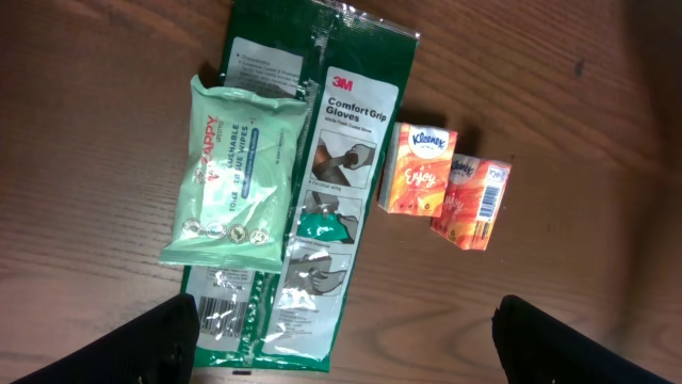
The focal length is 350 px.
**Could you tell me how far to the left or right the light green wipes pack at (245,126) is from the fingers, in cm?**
Left: 6.4cm.

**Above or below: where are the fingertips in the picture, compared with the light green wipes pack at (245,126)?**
Below.

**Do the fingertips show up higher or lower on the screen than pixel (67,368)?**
Higher.

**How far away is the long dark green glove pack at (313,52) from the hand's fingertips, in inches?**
8.1in.

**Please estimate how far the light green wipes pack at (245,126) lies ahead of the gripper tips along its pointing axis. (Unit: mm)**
151mm.

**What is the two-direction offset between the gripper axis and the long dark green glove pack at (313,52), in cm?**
Left: 2.2cm, up: 5.3cm.

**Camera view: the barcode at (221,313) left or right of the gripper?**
Left.

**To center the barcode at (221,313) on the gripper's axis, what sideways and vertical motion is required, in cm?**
Left: 9.7cm, down: 13.3cm.

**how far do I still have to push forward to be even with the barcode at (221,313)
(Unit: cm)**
13.2cm.

